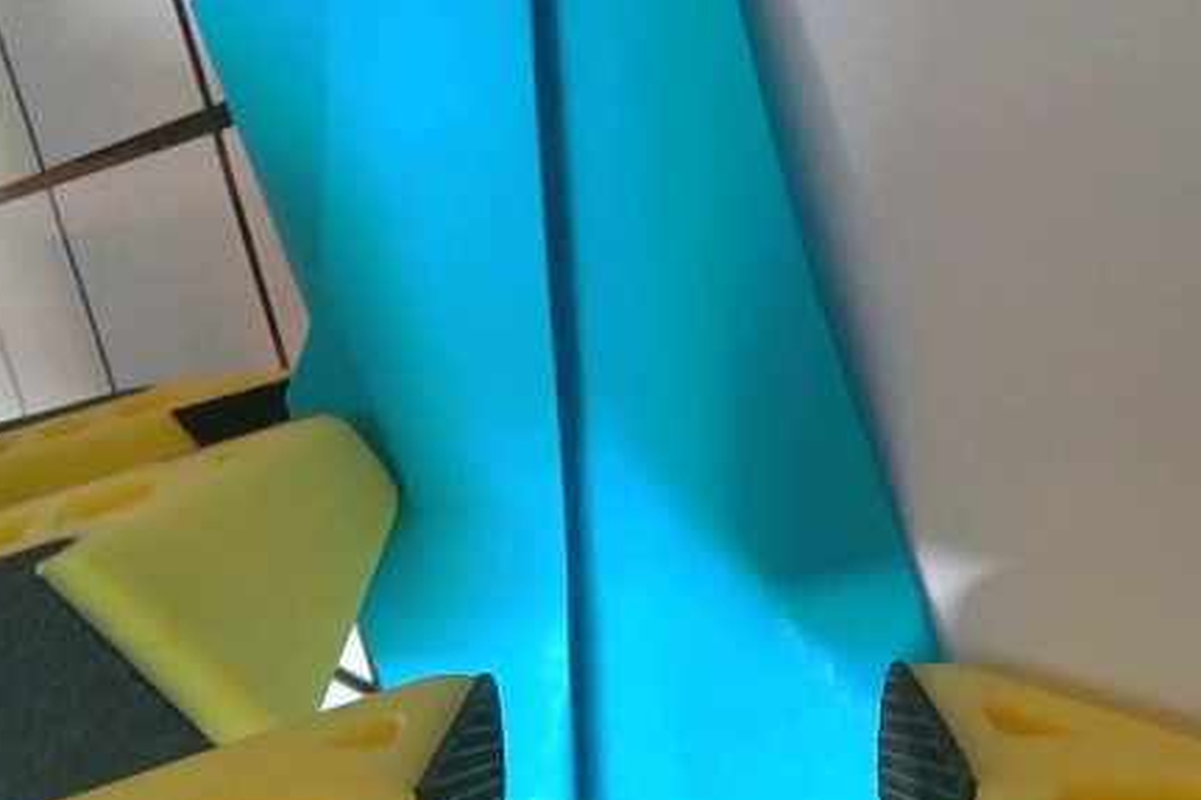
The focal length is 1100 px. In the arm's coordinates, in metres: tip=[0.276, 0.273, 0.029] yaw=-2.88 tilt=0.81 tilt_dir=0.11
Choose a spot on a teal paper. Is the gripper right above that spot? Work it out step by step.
Teal paper: pixel (753, 600)
Going straight down, the gripper lands at: (804, 647)
Offset right in the picture ≈ -0.006 m
Offset up in the picture ≈ 0.003 m
Picture right, in the arm's axes = (cos(yaw), sin(yaw)) = (cos(-2.88), sin(-2.88)) = (-0.966, -0.259)
Picture up, in the arm's axes = (-sin(yaw), cos(yaw)) = (0.259, -0.966)
Move = offset right * picture right + offset up * picture up = -0.006 * (-0.966, -0.259) + 0.003 * (0.259, -0.966) = (0.007, -0.001) m
Goal = tip + move = (0.276, 0.273) + (0.007, -0.001) = (0.283, 0.272) m
Distance to move = sqrt(0.007^2 + (-0.001)^2) = 0.007 m
Lined up (within 0.02 m)? 0.007 < 0.02, so yes
